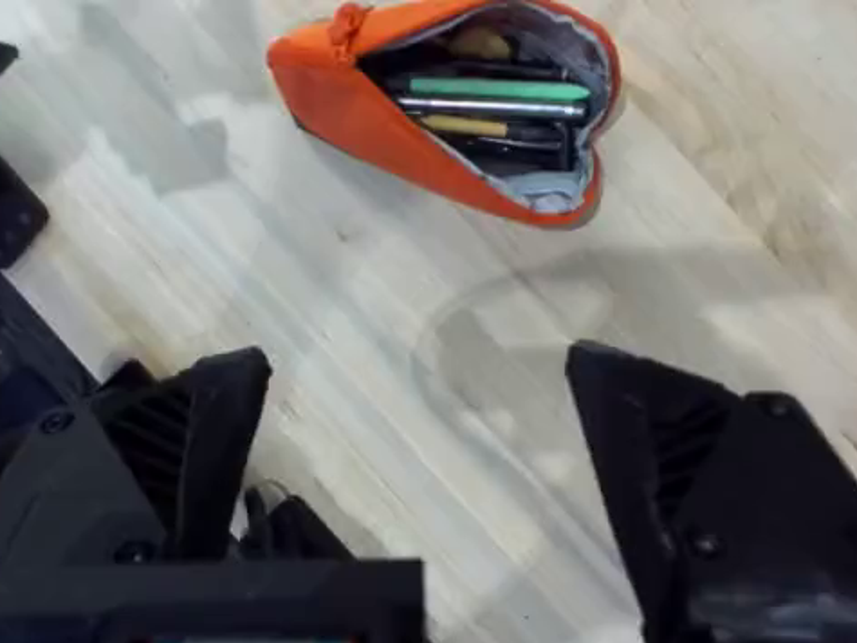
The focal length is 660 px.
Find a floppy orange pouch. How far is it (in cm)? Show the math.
Pixel: (331, 60)
Endpoints: (269, 62), (602, 123)
Apparent size = sqrt((602 - 269)^2 + (123 - 62)^2) = 339 px
Actual size: about 21.5 cm
Distance from the camera = focal length * actual size / apparent size = 660 * 21.5 / 339 = 41.9 cm
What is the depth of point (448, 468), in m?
0.501
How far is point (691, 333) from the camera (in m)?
0.454
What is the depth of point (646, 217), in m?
0.450
